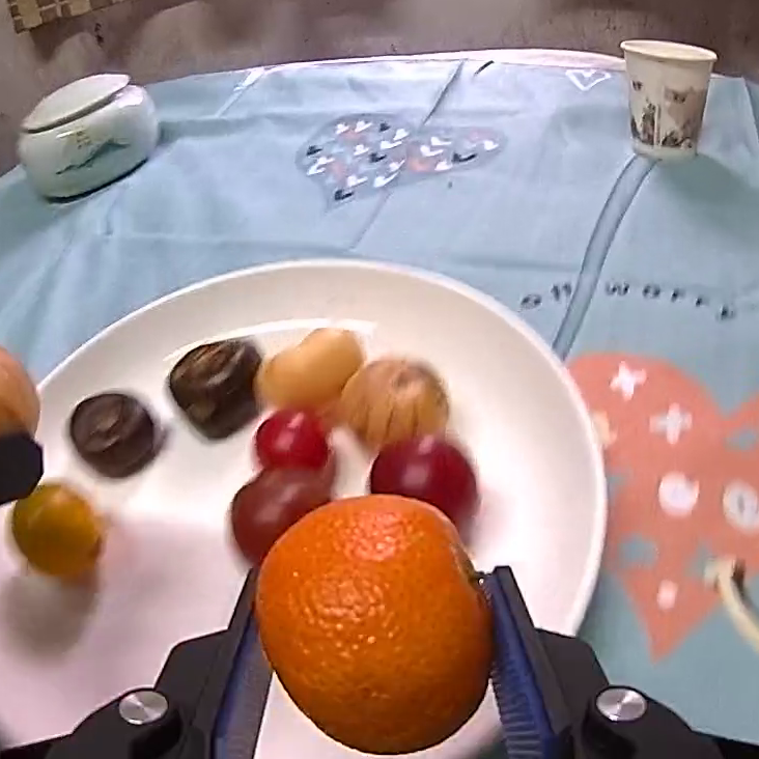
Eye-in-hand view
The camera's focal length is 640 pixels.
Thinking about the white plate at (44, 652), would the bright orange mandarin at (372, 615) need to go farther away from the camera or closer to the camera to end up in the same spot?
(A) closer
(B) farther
(B) farther
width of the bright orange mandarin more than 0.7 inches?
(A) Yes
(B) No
(A) Yes
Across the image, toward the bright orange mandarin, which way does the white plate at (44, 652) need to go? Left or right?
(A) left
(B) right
(B) right
